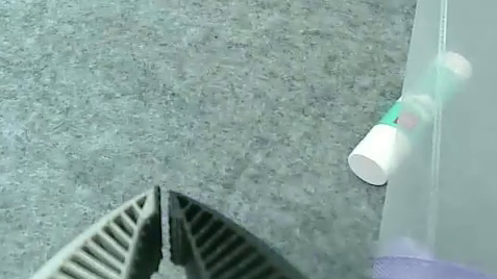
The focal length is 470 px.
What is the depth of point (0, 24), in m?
0.269
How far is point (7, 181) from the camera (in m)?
0.222
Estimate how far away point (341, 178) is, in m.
0.222
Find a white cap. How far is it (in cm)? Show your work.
Position in the image: (377, 156)
Edge pixels: (360, 178), (397, 129)
Span in the image = sqrt((397 - 360)^2 + (178 - 129)^2) = 61 px
Real span: about 2.8 cm
Distance from the camera = focal length * real span / span in the image = 470 * 2.8 / 61 = 21.6 cm
